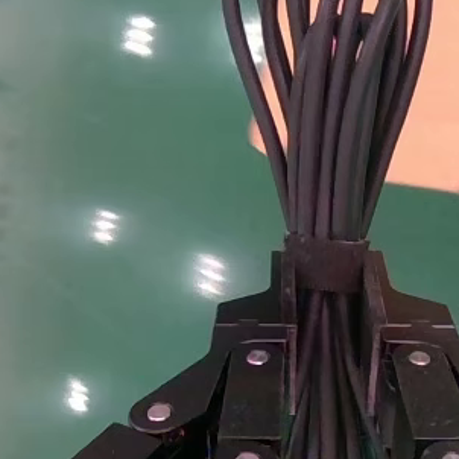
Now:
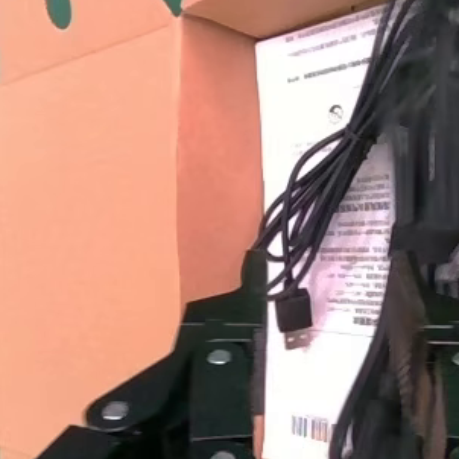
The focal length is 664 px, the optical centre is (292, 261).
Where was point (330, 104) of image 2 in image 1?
out of view
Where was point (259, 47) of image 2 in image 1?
out of view
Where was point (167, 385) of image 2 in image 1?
on the gripper
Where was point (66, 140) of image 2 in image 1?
out of view
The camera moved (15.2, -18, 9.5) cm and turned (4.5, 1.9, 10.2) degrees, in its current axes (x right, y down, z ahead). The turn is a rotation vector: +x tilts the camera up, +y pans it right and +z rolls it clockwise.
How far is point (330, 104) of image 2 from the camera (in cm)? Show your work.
In image 1: out of view, so can't triangulate
Depth by eye: about 27.7 cm
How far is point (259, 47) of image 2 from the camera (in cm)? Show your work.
In image 1: out of view, so can't triangulate
Depth by eye: about 30.4 cm
